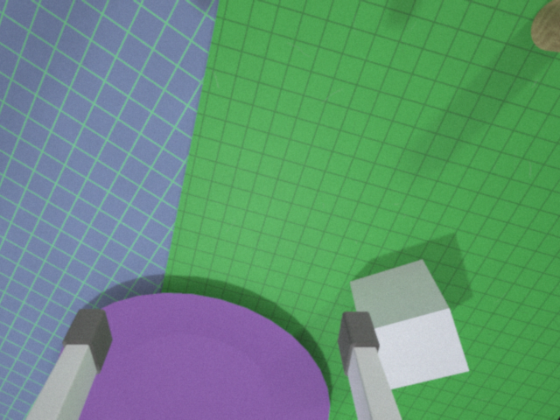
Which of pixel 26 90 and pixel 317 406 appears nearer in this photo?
pixel 26 90

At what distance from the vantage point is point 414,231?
0.318 m

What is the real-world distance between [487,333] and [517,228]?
0.338 ft

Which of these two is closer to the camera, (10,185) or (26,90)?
(26,90)

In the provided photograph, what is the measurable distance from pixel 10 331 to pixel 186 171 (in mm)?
258

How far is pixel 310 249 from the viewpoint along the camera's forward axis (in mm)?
328

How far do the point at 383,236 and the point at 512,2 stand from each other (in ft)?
0.567

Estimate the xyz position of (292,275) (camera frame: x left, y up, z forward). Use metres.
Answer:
(-0.010, -0.055, 0.339)

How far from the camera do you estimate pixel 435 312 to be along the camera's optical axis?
27.6 centimetres

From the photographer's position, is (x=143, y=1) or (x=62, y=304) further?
(x=62, y=304)

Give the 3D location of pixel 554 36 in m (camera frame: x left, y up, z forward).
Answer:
(-0.154, 0.098, 0.235)

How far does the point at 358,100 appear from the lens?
0.276 meters

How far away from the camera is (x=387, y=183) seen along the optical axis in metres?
0.302

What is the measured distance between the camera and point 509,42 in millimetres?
260

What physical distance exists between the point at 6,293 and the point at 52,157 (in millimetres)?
155

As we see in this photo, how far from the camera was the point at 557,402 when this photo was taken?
1.283 ft

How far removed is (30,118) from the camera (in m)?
0.288
